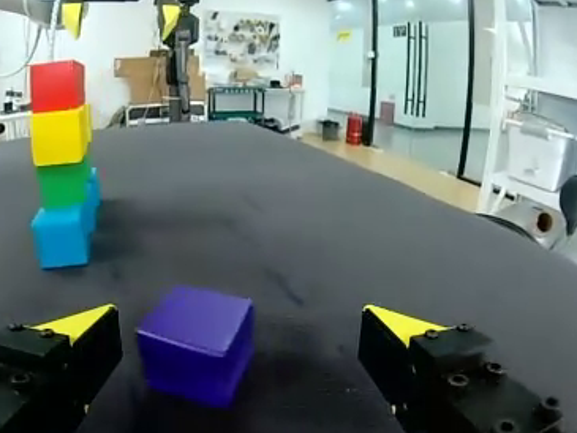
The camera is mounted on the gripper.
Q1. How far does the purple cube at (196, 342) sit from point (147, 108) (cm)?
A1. 392.5cm

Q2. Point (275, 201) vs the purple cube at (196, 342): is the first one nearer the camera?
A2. no

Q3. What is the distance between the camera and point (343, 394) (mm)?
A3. 109mm

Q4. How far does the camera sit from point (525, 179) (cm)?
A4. 109.5cm

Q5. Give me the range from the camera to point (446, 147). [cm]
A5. 349.0cm

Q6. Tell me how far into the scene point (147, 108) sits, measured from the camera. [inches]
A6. 135.9in

